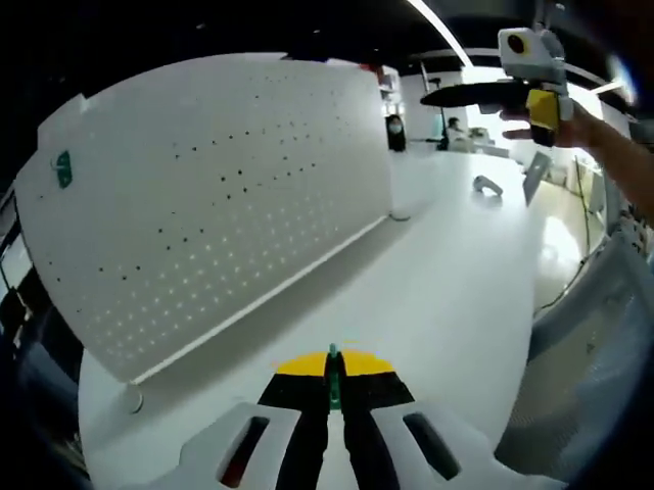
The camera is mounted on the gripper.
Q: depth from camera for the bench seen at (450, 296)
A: Relative to the camera, the bench seen at (450, 296) sits at a depth of 27.8cm.
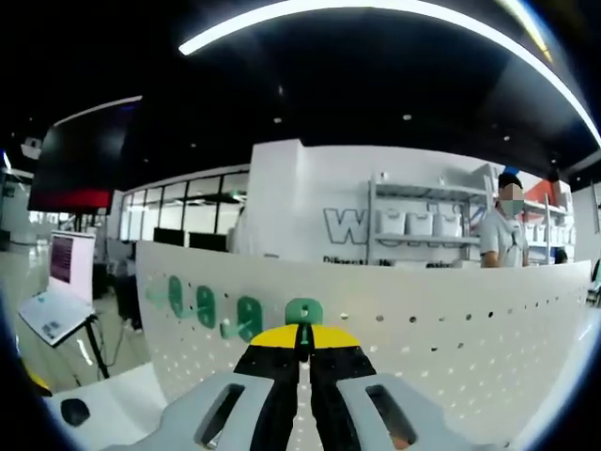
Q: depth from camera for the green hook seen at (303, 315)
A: Relative to the camera, the green hook seen at (303, 315) sits at a depth of 12.2cm.
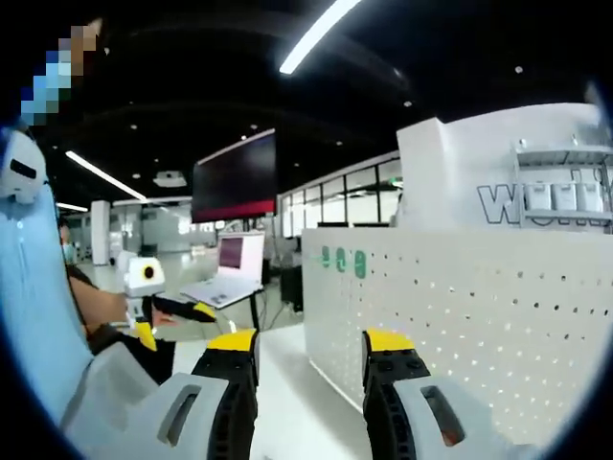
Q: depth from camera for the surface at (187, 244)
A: Relative to the camera, the surface at (187, 244) sits at a depth of 448.6cm.
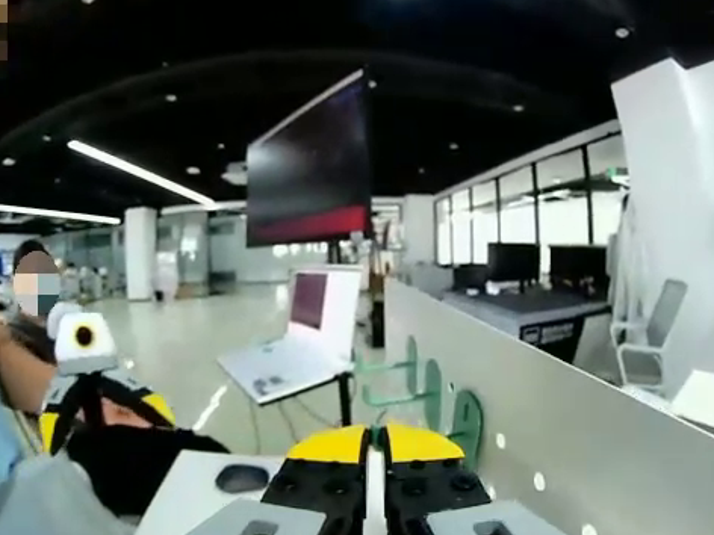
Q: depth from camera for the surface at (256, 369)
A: Relative to the camera, the surface at (256, 369) sits at a depth of 75.7cm.
